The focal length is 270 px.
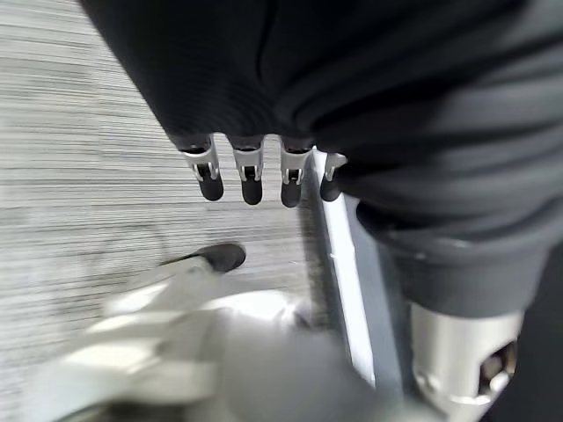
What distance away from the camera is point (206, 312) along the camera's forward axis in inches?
8.20

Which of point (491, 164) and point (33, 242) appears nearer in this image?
point (491, 164)

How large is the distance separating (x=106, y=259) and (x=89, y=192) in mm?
128

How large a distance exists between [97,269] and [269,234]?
1.097 feet

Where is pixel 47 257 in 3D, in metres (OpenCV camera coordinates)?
(-0.408, 0.050, 0.466)

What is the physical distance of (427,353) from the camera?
2.88 inches

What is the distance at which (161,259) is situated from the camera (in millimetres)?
536

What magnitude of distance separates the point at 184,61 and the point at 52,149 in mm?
587

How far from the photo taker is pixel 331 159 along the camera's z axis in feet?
0.36

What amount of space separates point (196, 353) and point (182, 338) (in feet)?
0.07

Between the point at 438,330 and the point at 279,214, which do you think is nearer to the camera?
the point at 438,330

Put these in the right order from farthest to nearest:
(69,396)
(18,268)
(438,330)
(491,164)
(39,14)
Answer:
(39,14)
(18,268)
(69,396)
(438,330)
(491,164)

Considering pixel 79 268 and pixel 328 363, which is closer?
pixel 328 363

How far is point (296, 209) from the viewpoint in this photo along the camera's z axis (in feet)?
2.18

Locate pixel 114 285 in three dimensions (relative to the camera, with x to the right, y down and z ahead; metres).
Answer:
(-0.314, 0.105, 0.501)

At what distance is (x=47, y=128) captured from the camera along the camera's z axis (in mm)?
487

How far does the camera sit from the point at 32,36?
493mm

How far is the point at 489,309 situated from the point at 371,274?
51.4 cm

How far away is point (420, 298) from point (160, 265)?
1.796 feet

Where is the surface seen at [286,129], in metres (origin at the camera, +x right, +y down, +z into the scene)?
(0.000, -0.029, 0.081)

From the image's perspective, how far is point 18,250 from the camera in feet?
1.48

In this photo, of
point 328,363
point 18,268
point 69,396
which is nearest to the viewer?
point 328,363

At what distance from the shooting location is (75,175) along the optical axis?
49.6 cm
